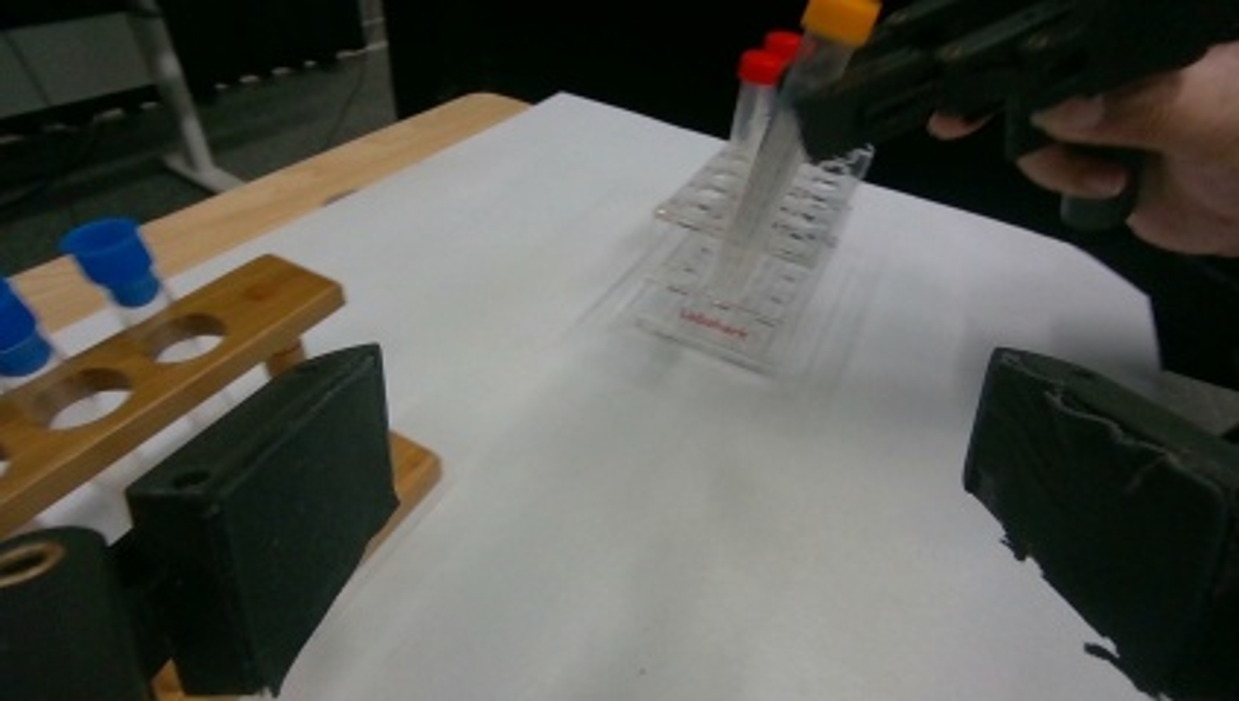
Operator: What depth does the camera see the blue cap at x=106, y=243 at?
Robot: Its depth is about 6 in.
